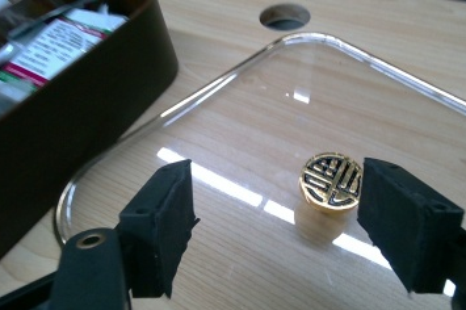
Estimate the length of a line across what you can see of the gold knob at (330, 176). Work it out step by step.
Actual size: about 3.2 cm
Edges: (326, 211), (334, 152)
Size in the image = sqrt((334 - 326)^2 + (211 - 152)^2) = 60 px
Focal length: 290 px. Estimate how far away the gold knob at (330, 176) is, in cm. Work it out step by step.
Depth = focal length * actual size / size in the image = 290 * 3.2 / 60 = 15.5 cm
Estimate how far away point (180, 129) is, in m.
0.208
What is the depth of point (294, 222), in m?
0.162
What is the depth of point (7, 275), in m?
0.157
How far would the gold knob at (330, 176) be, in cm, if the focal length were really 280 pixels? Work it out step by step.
Depth = focal length * actual size / size in the image = 280 * 3.2 / 60 = 14.9 cm
